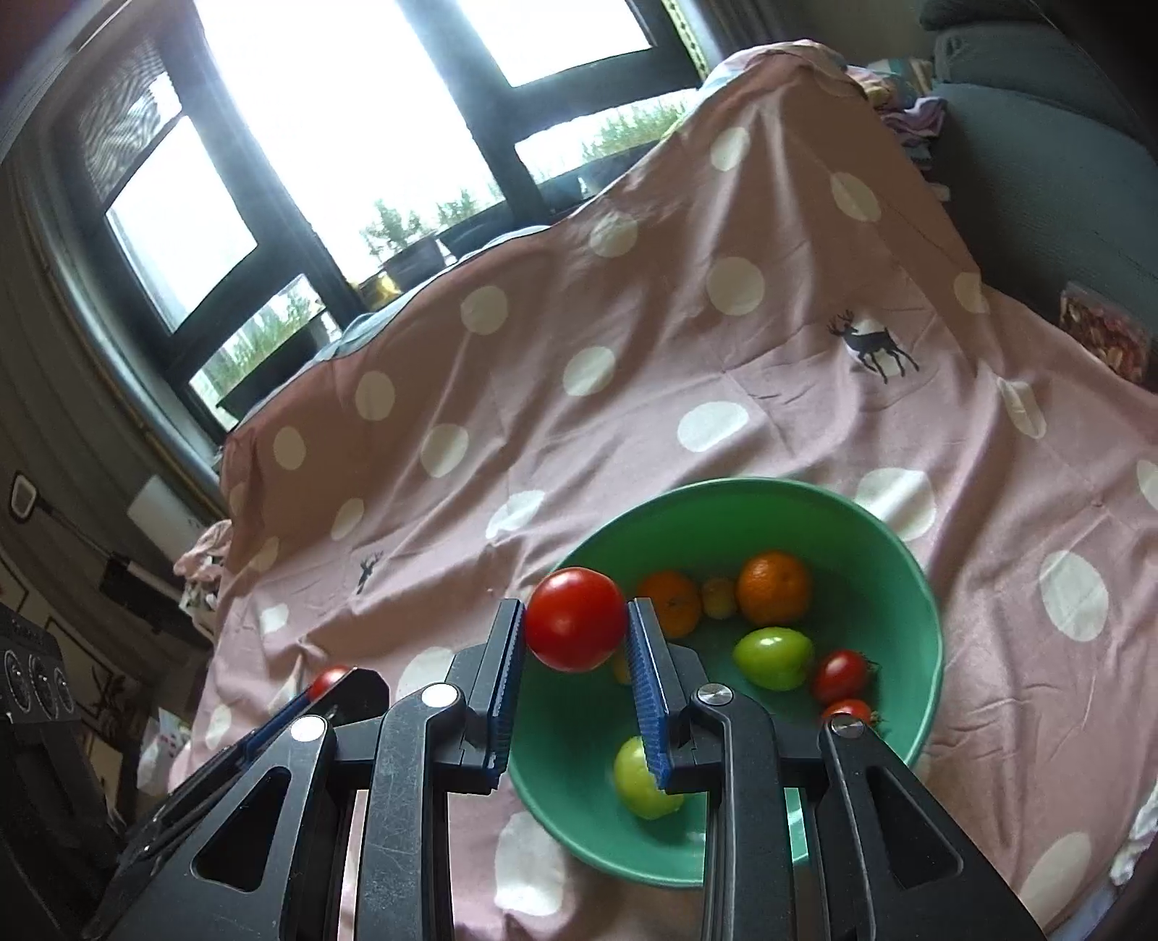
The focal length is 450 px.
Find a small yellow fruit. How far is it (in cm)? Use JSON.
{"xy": [717, 593], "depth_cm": 25.2}
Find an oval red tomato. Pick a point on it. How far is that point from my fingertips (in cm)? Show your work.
Where the fingertips would meet: at (581, 619), depth ≈ 12.9 cm
Oval red tomato: at (577, 612), depth ≈ 10.8 cm
Ahead = object depth - fingertip depth = 10.8 - 12.9 = -2.1 cm
Right of the fingertips ≈ -0.1 cm
Down from the fingertips ≈ -0.8 cm
Straight-line distance = sqrt(ahead^2 + right^2 + down^2) = sqrt((-2.1)^2 + (-0.1)^2 + (-0.8)^2) = 2.2 cm
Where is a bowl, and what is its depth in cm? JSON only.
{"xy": [874, 606], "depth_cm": 19.1}
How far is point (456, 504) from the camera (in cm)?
46.2
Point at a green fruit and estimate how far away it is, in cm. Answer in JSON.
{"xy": [774, 658], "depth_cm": 20.2}
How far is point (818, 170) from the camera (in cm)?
34.1
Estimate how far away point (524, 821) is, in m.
0.197
